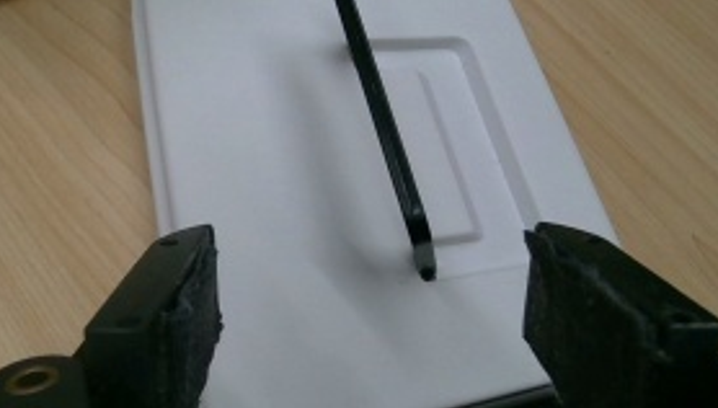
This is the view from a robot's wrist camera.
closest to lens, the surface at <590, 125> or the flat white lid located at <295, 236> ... The flat white lid located at <295, 236>.
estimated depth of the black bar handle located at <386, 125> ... 196 mm.
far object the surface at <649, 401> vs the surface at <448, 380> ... The surface at <448, 380>.
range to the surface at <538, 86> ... 265 mm.
